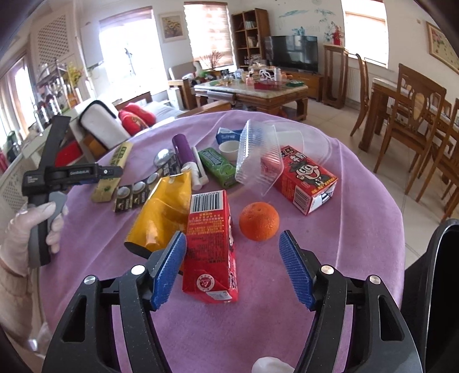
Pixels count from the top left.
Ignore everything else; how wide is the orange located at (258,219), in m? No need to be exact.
0.04m.
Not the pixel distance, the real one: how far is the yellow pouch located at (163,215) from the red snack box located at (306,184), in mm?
139mm.
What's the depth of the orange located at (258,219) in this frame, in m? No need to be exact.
0.15m.
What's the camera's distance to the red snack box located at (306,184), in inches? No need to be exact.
7in.
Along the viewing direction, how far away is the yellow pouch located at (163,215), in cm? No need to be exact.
14cm.
